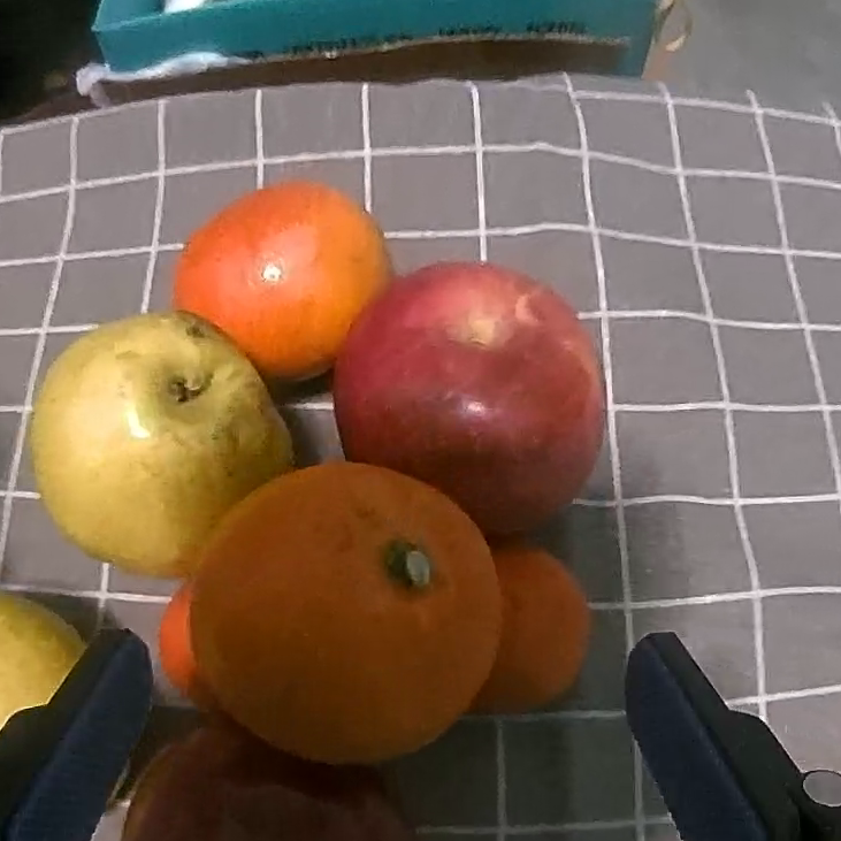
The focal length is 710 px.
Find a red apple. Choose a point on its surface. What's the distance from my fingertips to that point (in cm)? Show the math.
Where the fingertips would meet: pixel (395, 652), depth ~ 12.9 cm
Red apple: pixel (466, 374), depth ~ 15.9 cm
Forward = object depth - fingertip depth = 15.9 - 12.9 = 3.0 cm
Right of the fingertips ~ 1.6 cm
Down from the fingertips ~ -5.5 cm
Total distance = sqrt(forward**2 + right**2 + down**2) = sqrt(3.0**2 + 1.6**2 + (-5.5)**2) = 6.5 cm
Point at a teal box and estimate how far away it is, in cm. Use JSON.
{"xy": [613, 0], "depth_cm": 34.8}
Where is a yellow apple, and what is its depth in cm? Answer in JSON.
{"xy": [153, 426], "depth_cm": 14.8}
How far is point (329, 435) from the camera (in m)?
0.226
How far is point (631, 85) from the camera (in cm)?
24.7
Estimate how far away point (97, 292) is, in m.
0.248
